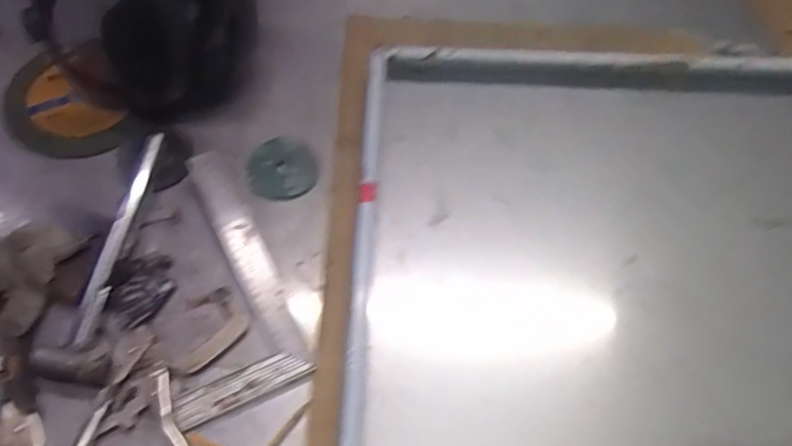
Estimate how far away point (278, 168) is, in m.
0.749
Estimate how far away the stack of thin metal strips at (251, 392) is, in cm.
62.8
